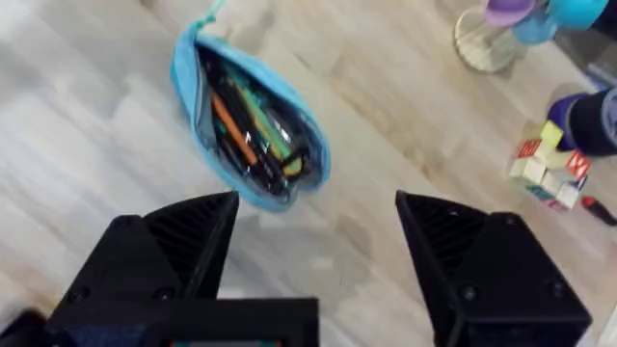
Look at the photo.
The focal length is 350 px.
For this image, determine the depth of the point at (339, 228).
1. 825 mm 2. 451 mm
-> 2
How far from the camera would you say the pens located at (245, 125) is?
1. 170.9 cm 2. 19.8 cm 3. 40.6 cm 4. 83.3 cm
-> 3
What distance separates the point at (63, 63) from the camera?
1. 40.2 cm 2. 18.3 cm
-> 1
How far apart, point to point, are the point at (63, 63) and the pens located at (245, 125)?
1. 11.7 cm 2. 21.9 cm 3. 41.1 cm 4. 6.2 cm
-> 2
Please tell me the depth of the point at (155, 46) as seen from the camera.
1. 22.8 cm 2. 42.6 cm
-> 2
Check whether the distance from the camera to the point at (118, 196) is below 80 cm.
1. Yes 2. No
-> 1
